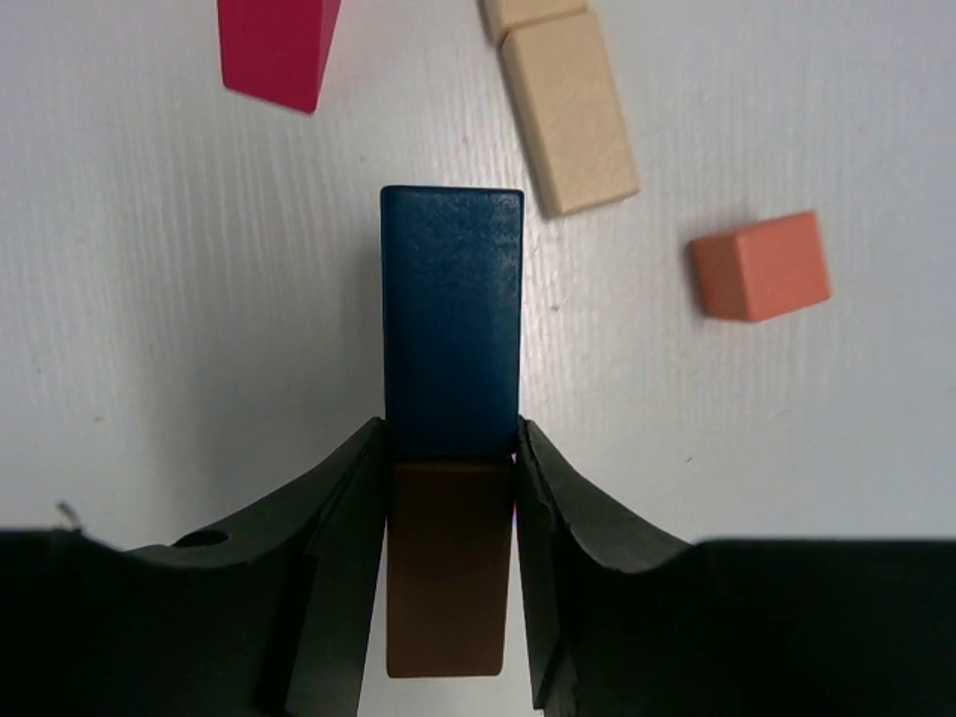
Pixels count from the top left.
Is pulling the pale tan block near (556, 59) to the right in the photo a way to move it away from the red-orange block near (762, 269)? Answer: No.
A lid slides in horizontally and hides the blue block near (450, 239) only after hiding the red-orange block near (762, 269). From which side of the image does it enter: right or left? Answer: Right.
Sorting the red-orange block near (762, 269) and the pale tan block near (556, 59) by pixel row counted from the top, largest first, which ends up first in the list: the red-orange block near (762, 269) or the pale tan block near (556, 59)? Answer: The red-orange block.
Suppose the lens is sharp at the distance of the blue block near (450, 239). Is the red-orange block near (762, 269) blurry from being in front of the focus or behind the focus? Answer: Behind the focus.
If depth is the z coordinate along the optical axis, pointing away from the lens, is the depth of the pale tan block near (556, 59) higher than that of the blue block near (450, 239)? Answer: Yes.
